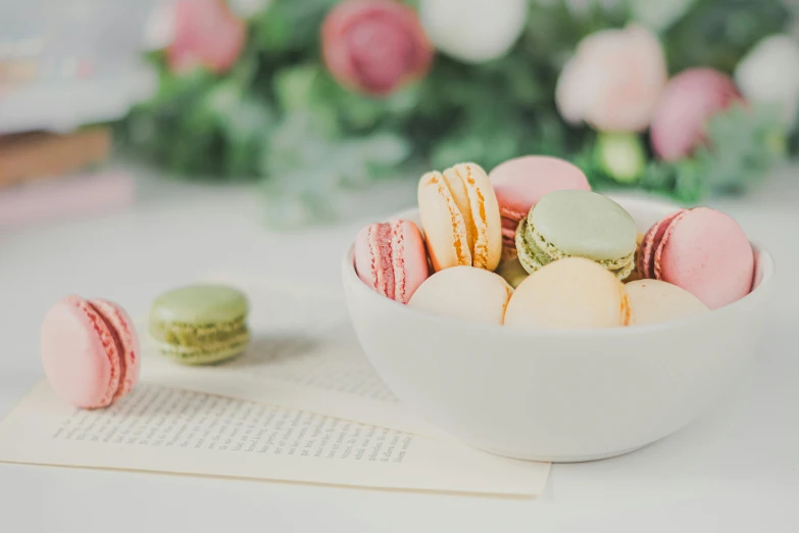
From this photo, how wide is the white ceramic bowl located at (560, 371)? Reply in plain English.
Edge to edge, the white ceramic bowl located at (560, 371) spans 13.1 cm.
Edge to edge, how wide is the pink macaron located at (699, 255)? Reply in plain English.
The pink macaron located at (699, 255) is roughly 4.5 cm across.
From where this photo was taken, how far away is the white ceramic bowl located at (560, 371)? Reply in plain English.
From the viewpoint of this photo, the white ceramic bowl located at (560, 371) is 44.1 cm away.
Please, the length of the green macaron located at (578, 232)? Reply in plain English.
From one end to the other, the green macaron located at (578, 232) is roughly 4.5 cm.
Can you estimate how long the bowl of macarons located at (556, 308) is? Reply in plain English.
The estimated length of the bowl of macarons located at (556, 308) is 15.3 cm.
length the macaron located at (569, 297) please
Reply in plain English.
The actual length of the macaron located at (569, 297) is close to 4.2 cm.
